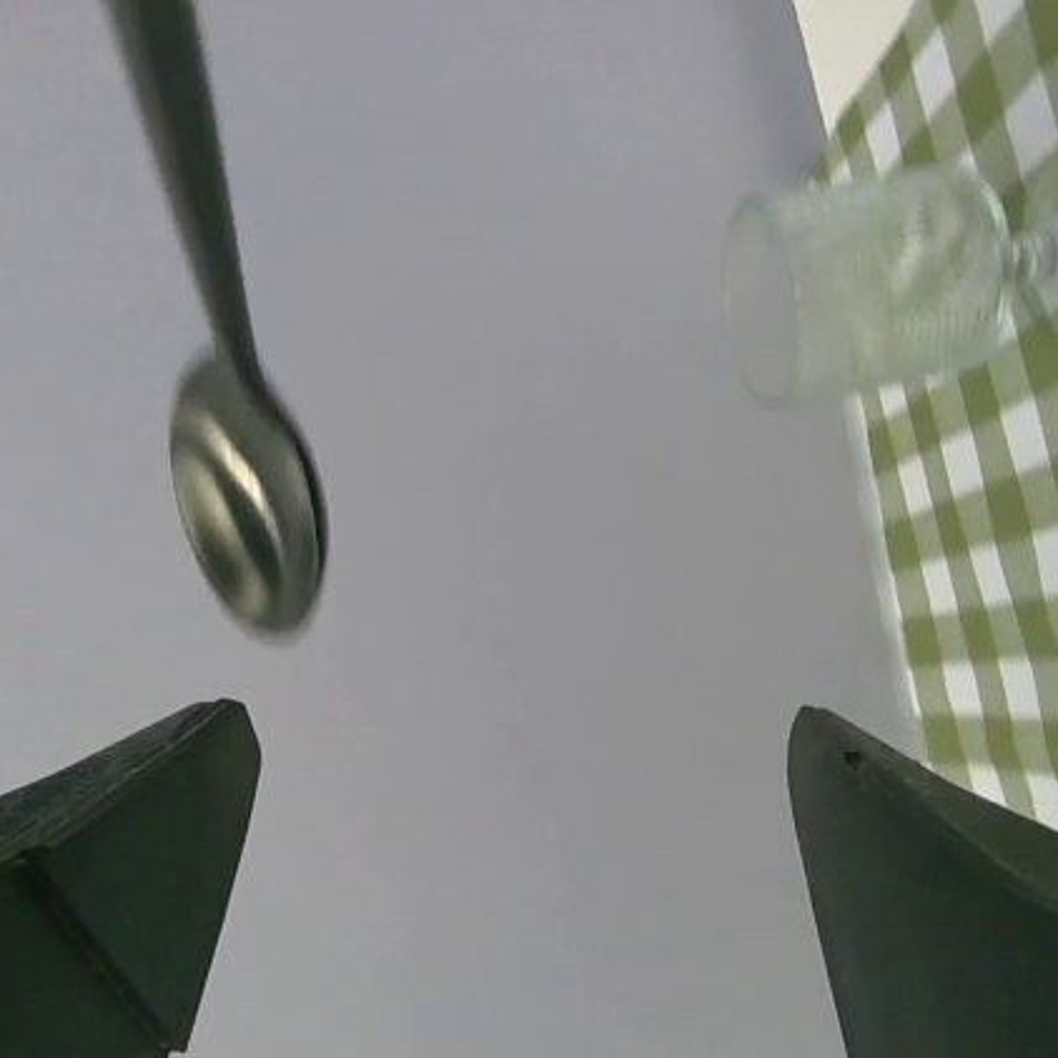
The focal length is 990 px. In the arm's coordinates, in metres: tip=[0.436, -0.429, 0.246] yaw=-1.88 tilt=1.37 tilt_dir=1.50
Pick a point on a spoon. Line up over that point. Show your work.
Spoon: at (249, 495)
Spot straight below the gripper: right of the image
Offset right in the image ≈ -0.045 m
Offset up in the image ≈ 0.004 m
Image right, in the arm's axes = (cos(yaw), sin(yaw)) = (cos(-1.88), sin(-1.88)) = (-0.304, -0.953)
Image up, in the arm's axes = (-sin(yaw), cos(yaw)) = (0.953, -0.304)
Move = offset right × image right + offset up × image up = -0.045 × (-0.304, -0.953) + 0.004 × (0.953, -0.304) = (0.017, 0.042) m
Goal = tip + move = (0.436, -0.429) + (0.017, 0.042) = (0.453, -0.387) m
Distance to move = √(0.017² + 0.042²) = 0.045 m
Lined up before moving (within 0.02 m)? 0.045 ≥ 0.02, so no
